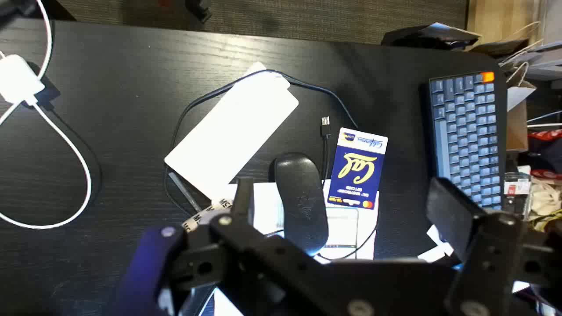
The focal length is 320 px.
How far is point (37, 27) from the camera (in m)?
0.432
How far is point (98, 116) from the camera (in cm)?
45.8
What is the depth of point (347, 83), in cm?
55.1
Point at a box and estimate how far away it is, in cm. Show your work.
Position in the image: (232, 131)
Edge pixels: (190, 182), (279, 75)
Size in pixels = √((279 − 190)² + (182 − 75)²) = 139 px
Real size ≈ 21.9 cm
Distance = focal length × real size / size in pixels = 320 × 21.9 / 139 = 50.4 cm
